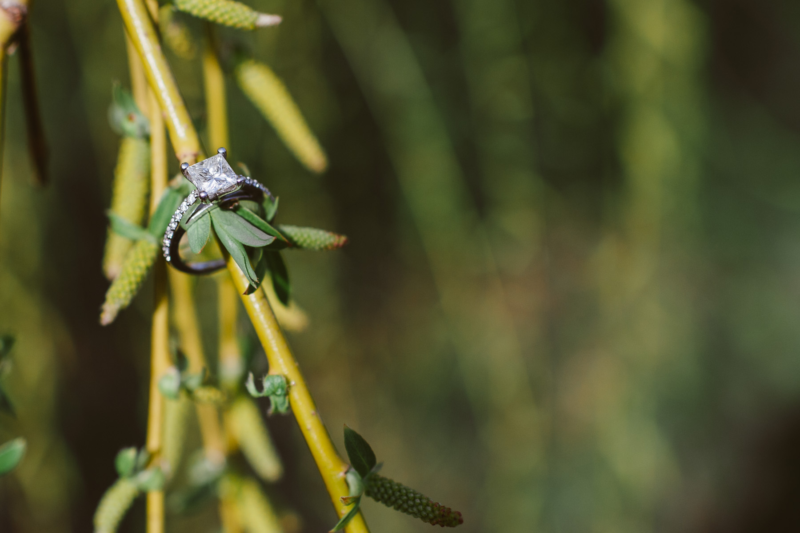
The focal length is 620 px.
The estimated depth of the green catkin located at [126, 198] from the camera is 14cm.
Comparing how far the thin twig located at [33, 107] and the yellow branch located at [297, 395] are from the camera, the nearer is the yellow branch.
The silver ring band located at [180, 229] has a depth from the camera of 11cm.
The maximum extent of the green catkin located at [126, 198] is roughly 3cm.
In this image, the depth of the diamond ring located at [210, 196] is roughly 10cm.
